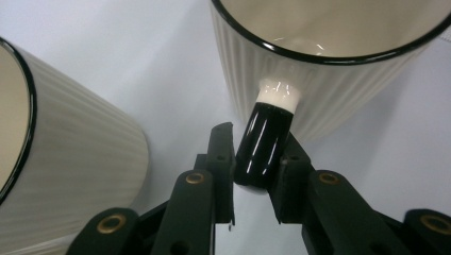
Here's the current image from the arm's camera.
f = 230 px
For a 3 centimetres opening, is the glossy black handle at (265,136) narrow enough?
Yes
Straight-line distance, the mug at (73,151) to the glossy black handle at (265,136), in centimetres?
7.6 centimetres
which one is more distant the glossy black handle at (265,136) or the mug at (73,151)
The mug
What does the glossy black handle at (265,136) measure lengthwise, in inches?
1.0 inches
